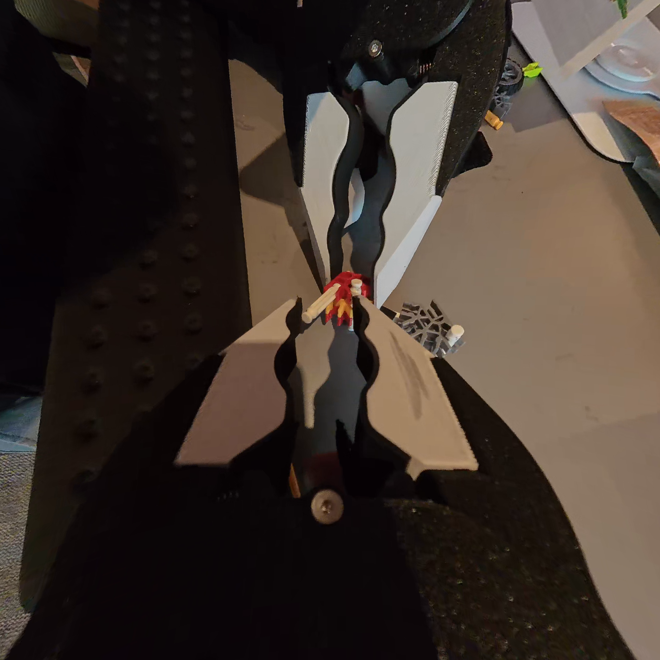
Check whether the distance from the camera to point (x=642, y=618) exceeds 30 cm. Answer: No.
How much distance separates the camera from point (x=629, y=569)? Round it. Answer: 14 cm.
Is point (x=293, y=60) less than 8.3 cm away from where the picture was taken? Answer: No.
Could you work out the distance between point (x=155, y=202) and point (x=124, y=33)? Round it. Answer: 17 cm.
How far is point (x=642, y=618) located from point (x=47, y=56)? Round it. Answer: 47 cm.
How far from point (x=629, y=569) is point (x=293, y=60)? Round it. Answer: 30 cm.
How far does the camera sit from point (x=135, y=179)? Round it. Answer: 17 cm.
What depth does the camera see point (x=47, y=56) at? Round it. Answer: 19 cm.
